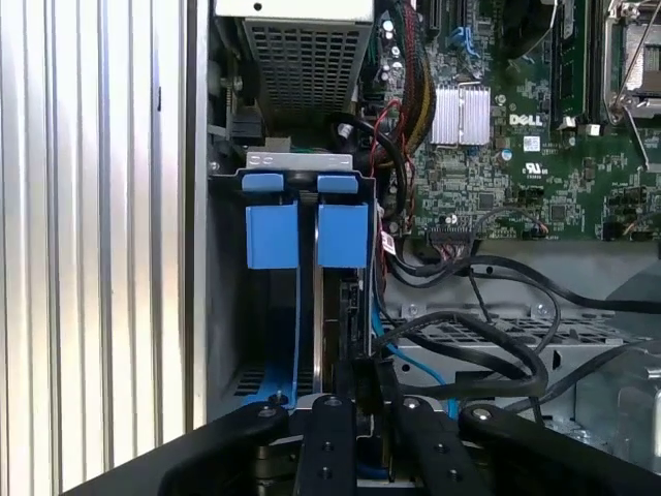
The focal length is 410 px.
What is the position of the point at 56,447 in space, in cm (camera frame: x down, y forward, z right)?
(15.0, 31.3, -21.2)

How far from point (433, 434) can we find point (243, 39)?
0.550 ft

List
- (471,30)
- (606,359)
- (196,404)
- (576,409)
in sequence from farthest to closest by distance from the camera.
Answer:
1. (471,30)
2. (576,409)
3. (606,359)
4. (196,404)

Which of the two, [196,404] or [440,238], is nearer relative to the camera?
[196,404]

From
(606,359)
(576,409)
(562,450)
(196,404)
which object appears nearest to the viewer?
(562,450)

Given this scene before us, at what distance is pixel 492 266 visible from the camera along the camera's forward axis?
32.7 cm

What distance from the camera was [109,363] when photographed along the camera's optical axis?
31.6 cm

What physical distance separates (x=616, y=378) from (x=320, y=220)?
17.3cm

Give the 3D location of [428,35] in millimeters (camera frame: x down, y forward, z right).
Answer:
(-164, 306, 74)

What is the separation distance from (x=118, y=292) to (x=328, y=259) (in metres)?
0.221

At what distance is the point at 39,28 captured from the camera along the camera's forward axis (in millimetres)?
310

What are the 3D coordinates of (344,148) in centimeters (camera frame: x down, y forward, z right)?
(-6.6, 25.8, 0.9)

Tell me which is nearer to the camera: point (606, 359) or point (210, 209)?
point (210, 209)

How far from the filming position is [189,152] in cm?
15.8

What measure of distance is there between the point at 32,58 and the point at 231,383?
29.4cm

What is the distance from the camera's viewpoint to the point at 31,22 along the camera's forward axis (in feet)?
1.015

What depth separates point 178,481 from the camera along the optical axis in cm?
8.0

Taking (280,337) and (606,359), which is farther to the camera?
(280,337)

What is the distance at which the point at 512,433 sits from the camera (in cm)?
9.4

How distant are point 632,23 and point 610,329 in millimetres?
238

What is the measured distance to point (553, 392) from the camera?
22.3 cm

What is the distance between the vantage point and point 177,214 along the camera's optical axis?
1.052 ft

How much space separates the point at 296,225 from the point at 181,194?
0.186 metres
